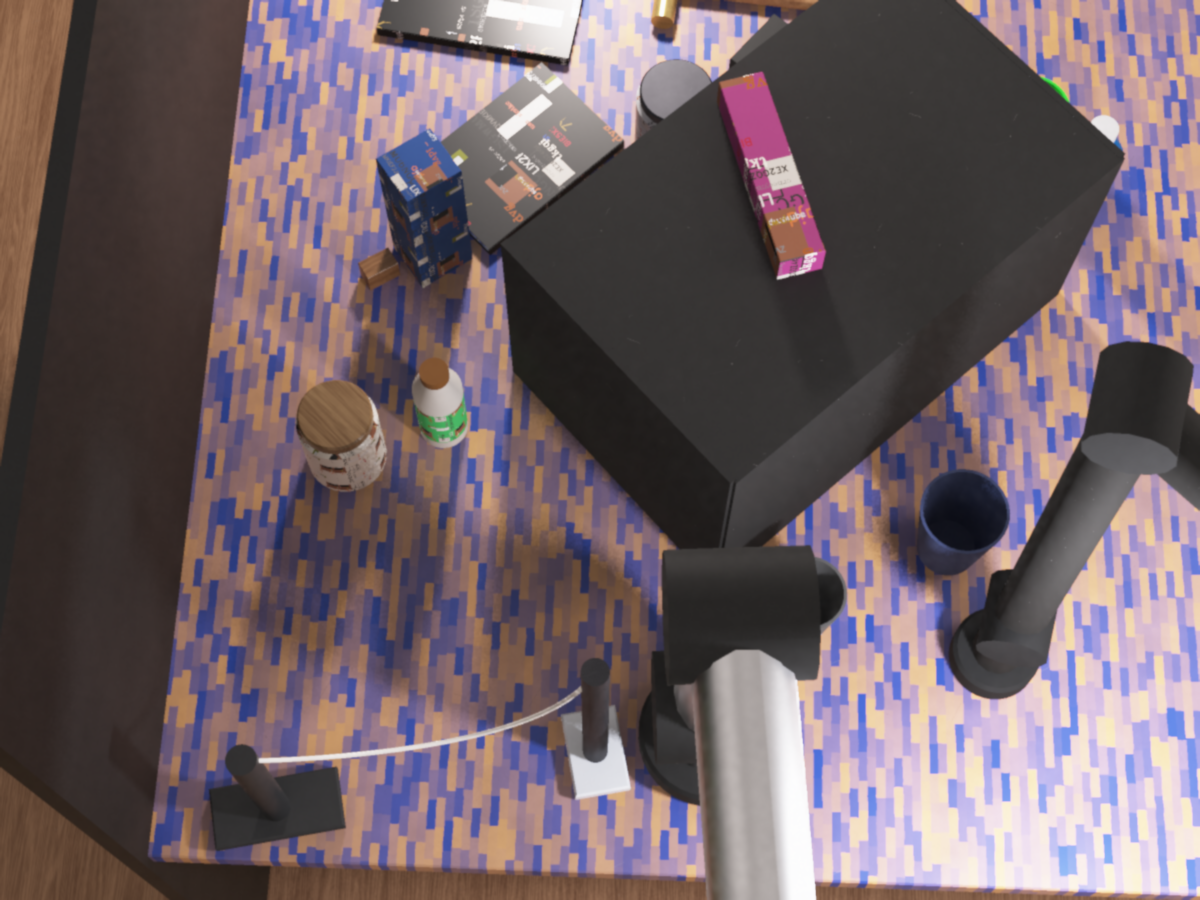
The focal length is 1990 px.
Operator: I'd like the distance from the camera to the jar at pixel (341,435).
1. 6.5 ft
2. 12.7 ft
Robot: 1
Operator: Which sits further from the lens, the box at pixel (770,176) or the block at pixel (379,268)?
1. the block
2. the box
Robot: 1
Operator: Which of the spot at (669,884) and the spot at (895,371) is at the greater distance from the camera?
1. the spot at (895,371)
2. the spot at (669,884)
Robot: 2
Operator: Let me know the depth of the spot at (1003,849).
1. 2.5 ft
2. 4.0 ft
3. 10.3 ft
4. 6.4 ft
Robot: 4
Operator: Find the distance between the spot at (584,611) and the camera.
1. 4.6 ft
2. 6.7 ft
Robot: 2
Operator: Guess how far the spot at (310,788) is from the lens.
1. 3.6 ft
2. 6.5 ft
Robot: 2
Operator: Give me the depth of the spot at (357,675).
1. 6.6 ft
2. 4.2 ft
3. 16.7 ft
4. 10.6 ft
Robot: 1
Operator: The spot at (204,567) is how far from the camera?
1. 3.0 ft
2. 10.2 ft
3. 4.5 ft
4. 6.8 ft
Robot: 4
